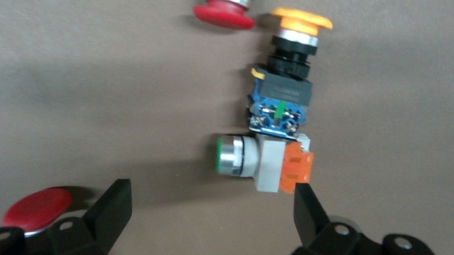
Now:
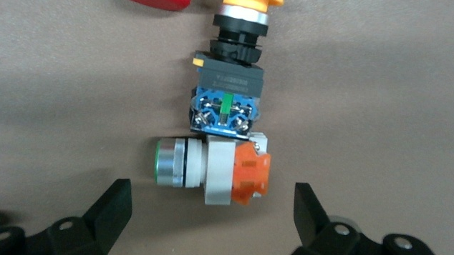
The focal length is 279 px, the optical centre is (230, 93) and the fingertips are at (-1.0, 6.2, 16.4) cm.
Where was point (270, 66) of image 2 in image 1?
[314, 77]
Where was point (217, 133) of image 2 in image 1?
[270, 134]
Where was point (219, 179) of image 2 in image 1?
[270, 171]
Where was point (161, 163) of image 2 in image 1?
[223, 156]
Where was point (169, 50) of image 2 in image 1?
[230, 61]
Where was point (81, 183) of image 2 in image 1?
[150, 170]
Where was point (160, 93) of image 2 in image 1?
[220, 97]
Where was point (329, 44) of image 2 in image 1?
[365, 60]
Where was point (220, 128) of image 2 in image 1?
[273, 130]
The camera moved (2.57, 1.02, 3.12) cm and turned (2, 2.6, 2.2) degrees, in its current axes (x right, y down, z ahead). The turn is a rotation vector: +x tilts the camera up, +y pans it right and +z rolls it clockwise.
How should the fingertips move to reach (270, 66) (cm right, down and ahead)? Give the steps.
Same point in image 1: (314, 77)
Lens distortion: small
Corrected for the turn = (314, 77) rotated by (-2, -2.6, -2.2) degrees = (300, 84)
Disparity in x = 300 − 270 = 30 px
Pixels from centre = 300 − 230 = 70 px
Depth = (focal length × move right − pixels from centre × move ahead) ÷ disparity = (279 × 2.57 − 70 × 3.12) ÷ 30 = (717.03 − 218.4) ÷ 30 = 498.63 ÷ 30 = 16.6 cm
Right of the camera = (x − centre x) × depth ÷ focal length = (270 − 230) × 16.6 ÷ 279 = 2.4 cm
Down from the camera = (y − centre y) × depth ÷ focal length = (66 − 93) × 16.6 ÷ 279 = -1.6 cm
From the fingertips = (right, down, depth) − fingertips = (2.4, -1.6, 16.6) − (-1.0, 6.2, 16.4) = (3.4, -7.8, 0.2) cm
Between the fingers? no
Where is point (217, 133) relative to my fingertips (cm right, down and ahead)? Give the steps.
Same point in image 1: (270, 134)
Lens distortion: small
Corrected for the turn = (270, 134) rotated by (-2, -2.6, -2.2) degrees = (259, 142)
Disparity in x = 259 − 217 = 42 px
Pixels from centre = 259 − 230 = 29 px
Depth = (focal length × move right − pixels from centre × move ahead) ÷ disparity = (279 × 2.57 − 29 × 3.12) ÷ 42 = (717.03 − 90.48) ÷ 42 = 626.55 ÷ 42 = 14.9 cm
Right of the camera = (x − centre x) × depth ÷ focal length = (217 − 230) × 14.9 ÷ 279 = -0.7 cm
Down from the camera = (y − centre y) × depth ÷ focal length = (133 − 93) × 14.9 ÷ 279 = 2.1 cm
From the fingertips = (right, down, depth) − fingertips = (-0.7, 2.1, 14.9) − (-1.0, 6.2, 16.4) = (0.3, -4.1, -1.5) cm
Between the fingers? no
